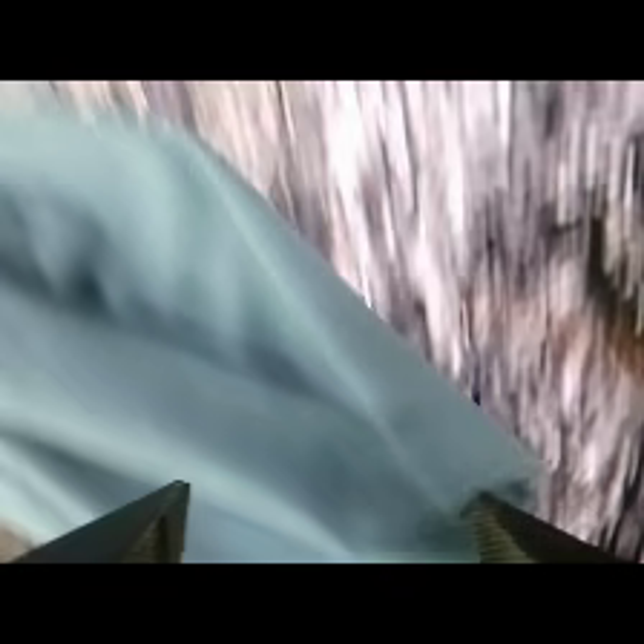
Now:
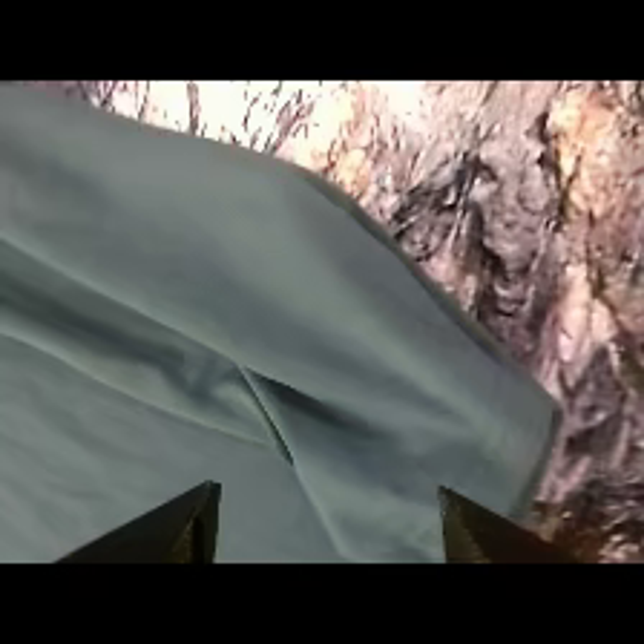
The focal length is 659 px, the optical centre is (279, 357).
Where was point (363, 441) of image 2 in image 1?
out of view
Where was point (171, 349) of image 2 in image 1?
out of view
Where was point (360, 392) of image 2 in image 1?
out of view
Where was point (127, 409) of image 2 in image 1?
out of view
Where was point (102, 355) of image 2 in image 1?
out of view
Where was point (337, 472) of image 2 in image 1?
out of view
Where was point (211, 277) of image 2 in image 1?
out of view
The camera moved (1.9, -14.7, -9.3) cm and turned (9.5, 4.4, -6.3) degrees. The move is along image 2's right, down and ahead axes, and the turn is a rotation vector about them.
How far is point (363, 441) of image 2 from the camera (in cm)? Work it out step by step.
Match in image 1: out of view, so can't triangulate
Depth ~ 30.5 cm
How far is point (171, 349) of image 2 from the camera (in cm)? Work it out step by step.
Match in image 1: out of view, so can't triangulate
Depth ~ 33.0 cm
